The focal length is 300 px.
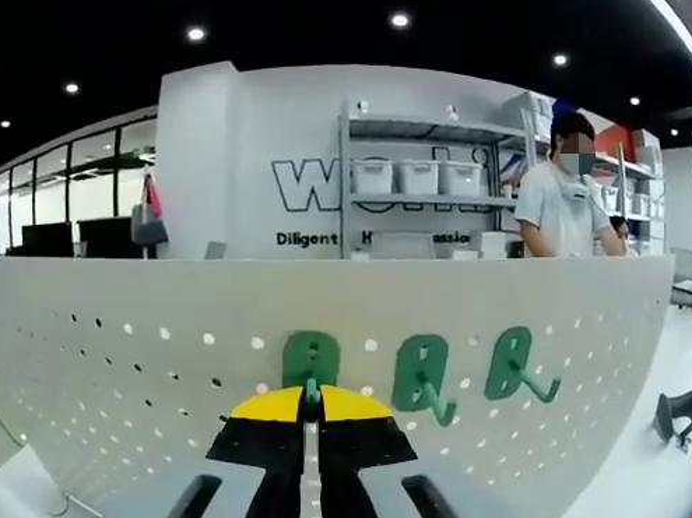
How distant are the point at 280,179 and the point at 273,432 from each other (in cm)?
252.7

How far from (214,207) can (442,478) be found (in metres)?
2.471

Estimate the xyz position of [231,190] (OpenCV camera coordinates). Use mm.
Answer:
(-963, -582, 2325)

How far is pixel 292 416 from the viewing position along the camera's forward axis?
0.085m

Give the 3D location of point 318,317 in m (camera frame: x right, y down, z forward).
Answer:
(-0.012, 0.026, 0.127)

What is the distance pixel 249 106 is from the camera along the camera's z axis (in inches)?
91.44

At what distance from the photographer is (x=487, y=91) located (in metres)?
2.453

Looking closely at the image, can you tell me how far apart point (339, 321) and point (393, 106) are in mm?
2723

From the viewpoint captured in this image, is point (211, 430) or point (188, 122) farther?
point (188, 122)

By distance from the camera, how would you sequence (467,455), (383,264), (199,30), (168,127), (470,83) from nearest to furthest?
(383,264)
(467,455)
(199,30)
(168,127)
(470,83)

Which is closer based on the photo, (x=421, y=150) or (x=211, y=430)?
(x=211, y=430)

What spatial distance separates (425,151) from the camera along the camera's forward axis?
247.5 centimetres

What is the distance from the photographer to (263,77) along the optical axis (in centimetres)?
229.7

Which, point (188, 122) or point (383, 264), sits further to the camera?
point (188, 122)

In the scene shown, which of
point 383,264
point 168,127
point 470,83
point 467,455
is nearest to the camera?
point 383,264

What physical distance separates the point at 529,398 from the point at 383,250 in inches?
78.82

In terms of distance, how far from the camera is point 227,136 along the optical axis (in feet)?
7.121

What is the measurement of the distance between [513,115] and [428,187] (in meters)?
1.352

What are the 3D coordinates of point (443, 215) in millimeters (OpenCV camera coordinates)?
(883, -379, 2536)

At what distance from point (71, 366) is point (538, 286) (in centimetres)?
29.8

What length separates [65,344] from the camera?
127mm

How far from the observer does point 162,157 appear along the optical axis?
2108 millimetres

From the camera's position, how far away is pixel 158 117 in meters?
2.045
